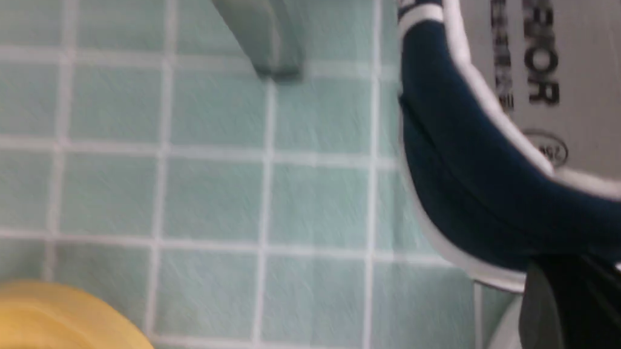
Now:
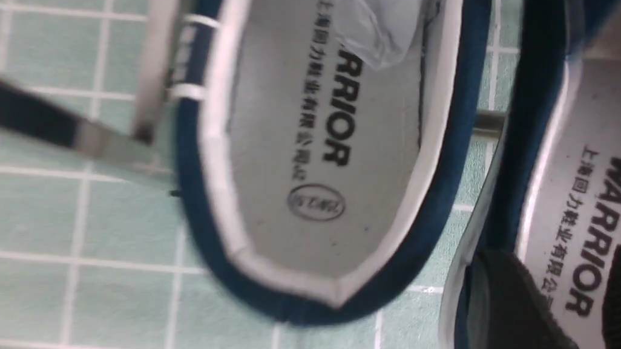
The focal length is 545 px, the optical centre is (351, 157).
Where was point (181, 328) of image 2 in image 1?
[282, 232]
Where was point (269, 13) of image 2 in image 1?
out of view
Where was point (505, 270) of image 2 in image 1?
on the gripper
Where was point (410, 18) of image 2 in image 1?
out of view
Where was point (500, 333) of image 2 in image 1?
on the gripper
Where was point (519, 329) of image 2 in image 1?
on the gripper
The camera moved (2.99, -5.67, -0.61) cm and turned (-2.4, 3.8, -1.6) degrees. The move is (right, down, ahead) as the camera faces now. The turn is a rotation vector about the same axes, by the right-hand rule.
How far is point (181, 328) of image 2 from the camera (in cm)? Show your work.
Same point in image 1: (282, 232)
Lens distortion: small
Corrected for the turn = (282, 232) rotated by (2.4, -3.8, 1.6) degrees = (244, 207)
Parallax in y = 207 - 328 = -121 px
Pixels from centre = 207 - 157 = 50 px
Depth = (focal length * move down - pixels from centre * move ahead) / parallax = (545 * (-5.67) - 50 * (-0.61)) / (-121) = (-3090.15 - (-30.5)) / (-121) = -3059.65 / (-121) = 25.3 cm
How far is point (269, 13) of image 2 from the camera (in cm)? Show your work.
Same point in image 1: out of view, so can't triangulate
Depth by eye ≈ 17.5 cm
